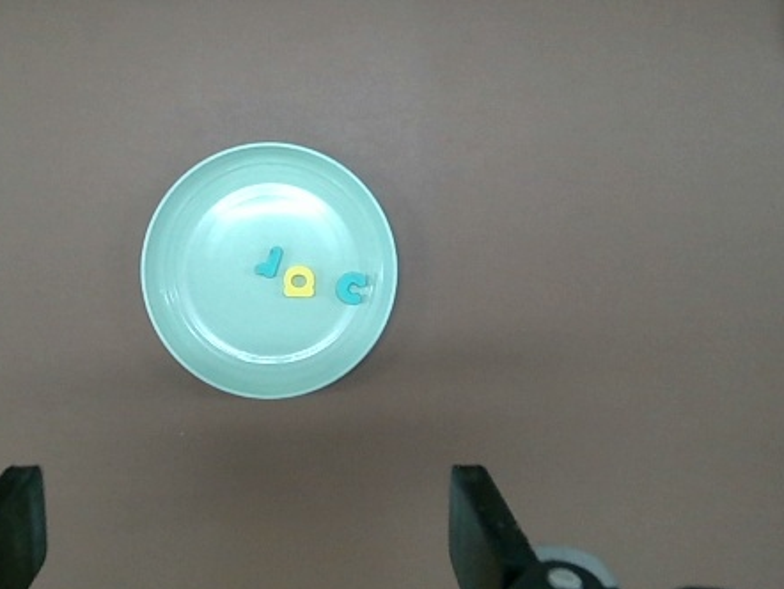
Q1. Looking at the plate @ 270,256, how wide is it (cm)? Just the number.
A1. 19.8

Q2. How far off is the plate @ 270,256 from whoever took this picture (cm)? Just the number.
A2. 54.6

